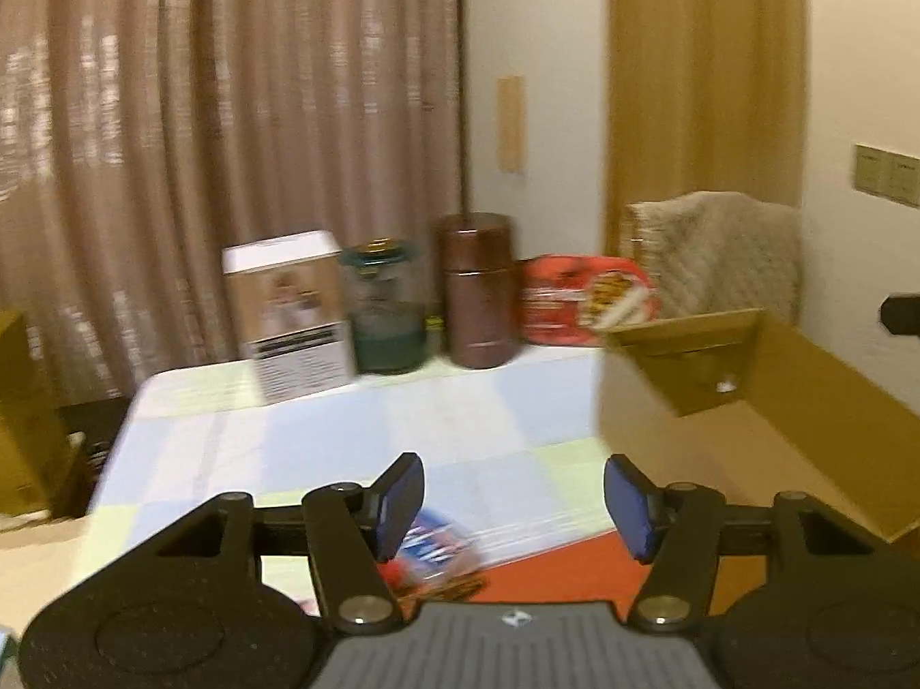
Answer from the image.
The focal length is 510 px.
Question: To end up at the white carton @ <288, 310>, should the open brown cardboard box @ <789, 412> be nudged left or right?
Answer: Left

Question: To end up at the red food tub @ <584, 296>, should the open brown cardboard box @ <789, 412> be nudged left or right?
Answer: Left

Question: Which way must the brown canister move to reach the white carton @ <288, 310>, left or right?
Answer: Left

